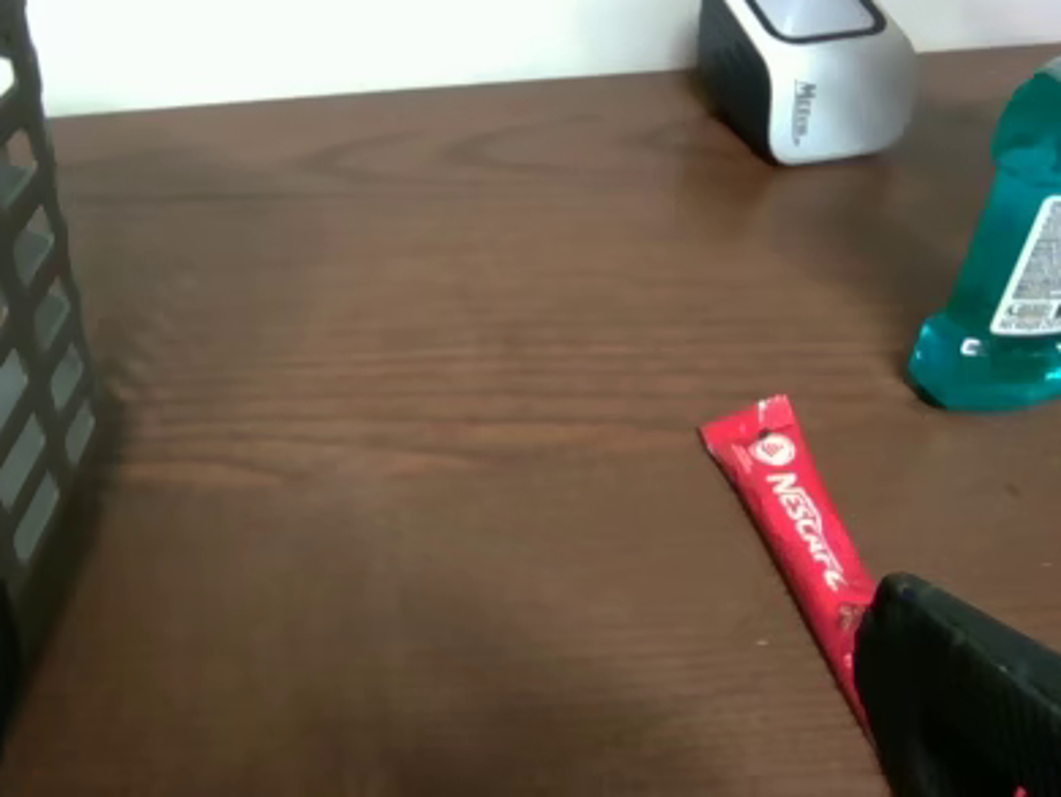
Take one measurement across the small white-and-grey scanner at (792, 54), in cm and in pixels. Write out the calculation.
Real size: about 12.0 cm
Opposite edges: (697, 54), (912, 54)
Apparent size = 912 - 697 = 215 px
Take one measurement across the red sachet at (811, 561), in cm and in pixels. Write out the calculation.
Real size: about 2.3 cm
Opposite edges: (785, 575), (850, 542)
Apparent size = sqrt((850 - 785)^2 + (575 - 542)^2) = 73 px
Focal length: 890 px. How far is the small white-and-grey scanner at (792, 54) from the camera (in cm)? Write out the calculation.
Distance = focal length * real size / apparent size = 890 * 12.0 / 215 = 49.7 cm
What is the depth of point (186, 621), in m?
0.277
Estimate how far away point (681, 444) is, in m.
0.331
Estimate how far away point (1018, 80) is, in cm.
57.2
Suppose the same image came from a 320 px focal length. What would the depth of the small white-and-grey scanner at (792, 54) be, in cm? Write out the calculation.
Distance = focal length * real size / apparent size = 320 * 12.0 / 215 = 17.9 cm
